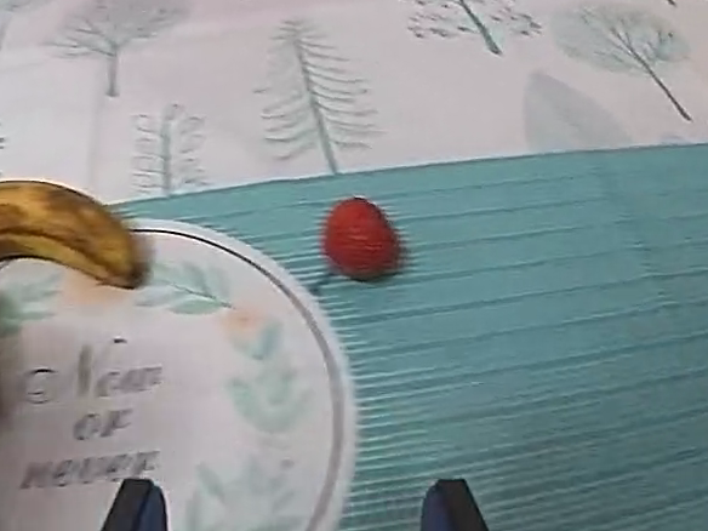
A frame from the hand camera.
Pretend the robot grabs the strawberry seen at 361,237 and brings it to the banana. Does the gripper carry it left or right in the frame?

left

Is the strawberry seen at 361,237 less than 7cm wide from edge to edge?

yes

